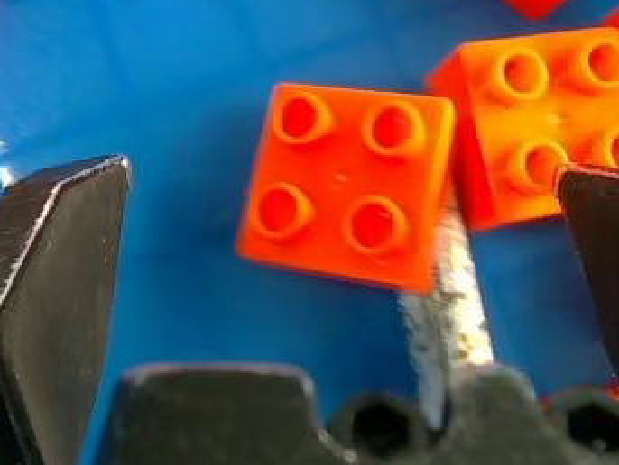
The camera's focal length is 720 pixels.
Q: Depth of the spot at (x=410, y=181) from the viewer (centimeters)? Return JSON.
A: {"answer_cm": 11.6}
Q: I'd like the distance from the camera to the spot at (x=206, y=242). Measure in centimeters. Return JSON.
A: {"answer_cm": 13.0}
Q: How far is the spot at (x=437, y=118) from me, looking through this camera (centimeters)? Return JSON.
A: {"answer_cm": 11.7}
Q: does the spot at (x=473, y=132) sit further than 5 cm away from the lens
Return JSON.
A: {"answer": true}
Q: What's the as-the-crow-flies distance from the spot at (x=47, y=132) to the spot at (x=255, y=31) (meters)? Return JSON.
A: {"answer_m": 0.044}
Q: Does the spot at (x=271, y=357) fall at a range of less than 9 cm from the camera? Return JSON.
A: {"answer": false}
